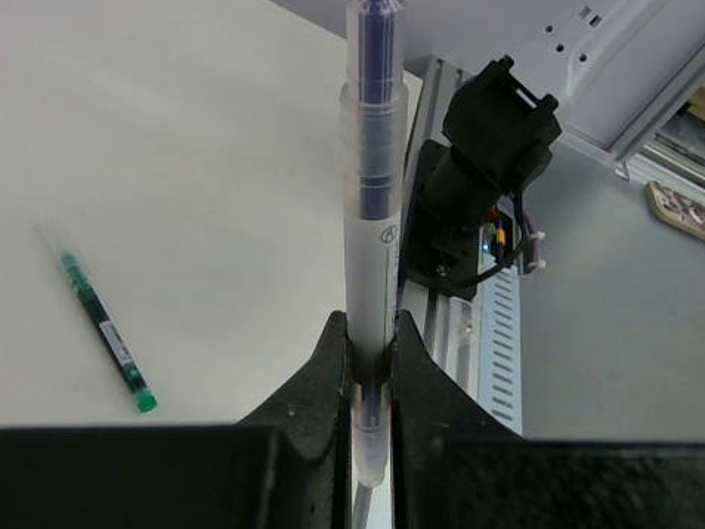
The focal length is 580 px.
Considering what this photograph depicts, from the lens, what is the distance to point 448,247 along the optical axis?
50.0 cm

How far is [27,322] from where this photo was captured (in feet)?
1.098

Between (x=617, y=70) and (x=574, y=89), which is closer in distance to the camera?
(x=574, y=89)

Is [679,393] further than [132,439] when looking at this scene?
Yes

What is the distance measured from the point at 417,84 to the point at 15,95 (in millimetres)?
428

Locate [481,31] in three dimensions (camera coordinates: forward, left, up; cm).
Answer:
(72.8, -16.5, 29.9)

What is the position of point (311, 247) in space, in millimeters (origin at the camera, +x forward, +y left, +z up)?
(457, 32, 13)

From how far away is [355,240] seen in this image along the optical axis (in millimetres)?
103

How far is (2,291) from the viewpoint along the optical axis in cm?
34.0

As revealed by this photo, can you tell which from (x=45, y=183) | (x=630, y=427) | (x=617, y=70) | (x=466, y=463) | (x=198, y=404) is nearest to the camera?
(x=466, y=463)

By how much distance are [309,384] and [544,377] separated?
414 millimetres

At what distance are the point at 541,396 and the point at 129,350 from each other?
0.306 meters

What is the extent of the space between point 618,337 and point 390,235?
0.508 meters

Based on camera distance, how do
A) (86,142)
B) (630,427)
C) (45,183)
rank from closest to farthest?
1. (45,183)
2. (86,142)
3. (630,427)

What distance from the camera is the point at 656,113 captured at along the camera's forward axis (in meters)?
0.735

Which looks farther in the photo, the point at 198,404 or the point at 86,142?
the point at 86,142

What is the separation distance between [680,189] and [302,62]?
1.871ft

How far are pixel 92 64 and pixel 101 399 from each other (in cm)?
30.4

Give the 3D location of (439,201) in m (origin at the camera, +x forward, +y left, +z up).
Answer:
(0.507, -0.077, 0.055)

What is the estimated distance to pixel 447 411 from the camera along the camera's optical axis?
8.5 cm

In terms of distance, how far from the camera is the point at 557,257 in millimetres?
583

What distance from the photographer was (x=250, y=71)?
22.57 inches

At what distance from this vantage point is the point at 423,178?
0.555 metres
